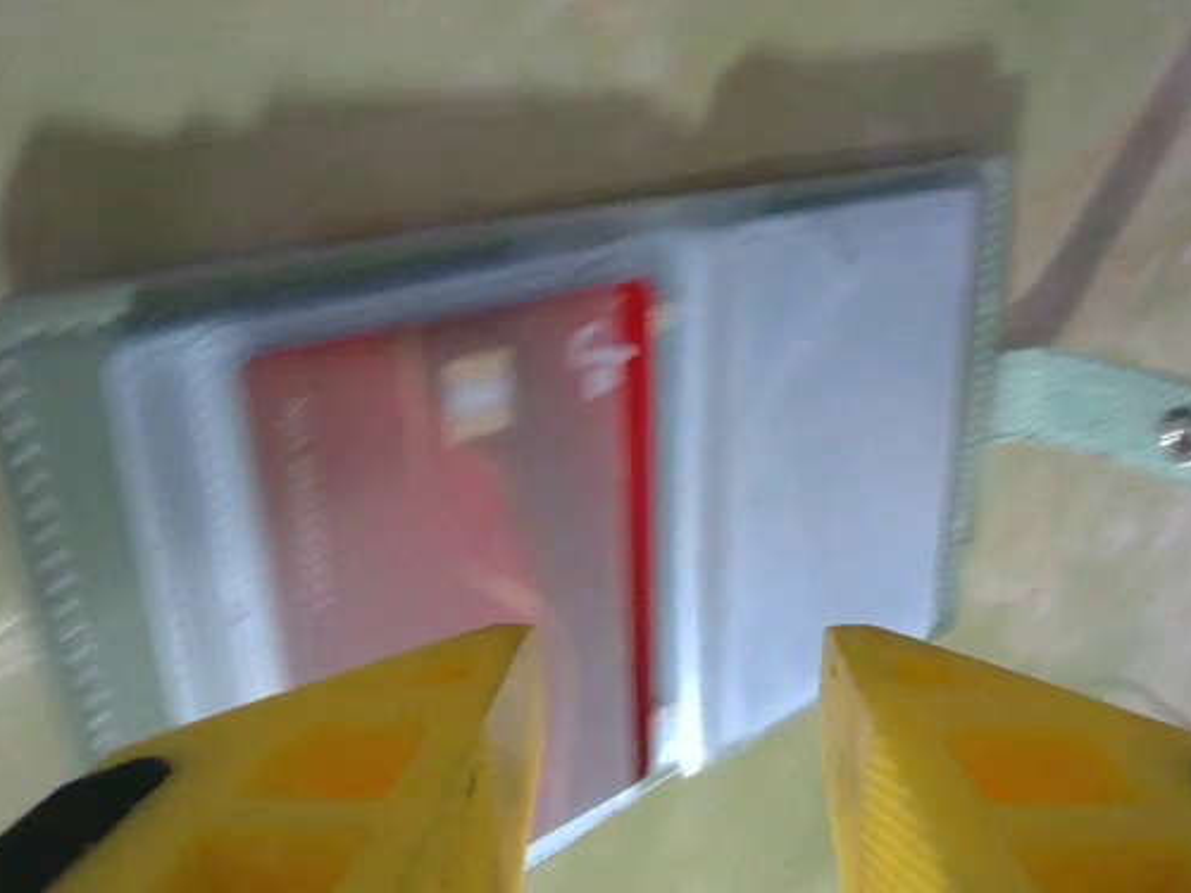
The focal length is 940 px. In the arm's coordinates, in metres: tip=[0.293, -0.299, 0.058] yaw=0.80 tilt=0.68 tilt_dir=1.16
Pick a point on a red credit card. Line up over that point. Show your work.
Red credit card: at (456, 463)
Where the gripper would land: (521, 488)
Gap right in the image ~ -0.008 m
Gap up in the image ~ 0.006 m
Image right, in the arm's axes = (cos(yaw), sin(yaw)) = (cos(0.80), sin(0.80)) = (0.697, 0.717)
Image up, in the arm's axes = (-sin(yaw), cos(yaw)) = (-0.717, 0.697)
Move = gap right * image right + gap up * image up = -0.008 * (0.697, 0.717) + 0.006 * (-0.717, 0.697) = (-0.010, -0.002) m
Goal = tip + move = (0.293, -0.299) + (-0.010, -0.002) = (0.283, -0.301) m
Distance to move = sqrt((-0.010)**2 + (-0.002)**2) = 0.010 m
Lined up to begin with (within 0.02 m)? 0.010 < 0.02, so yes
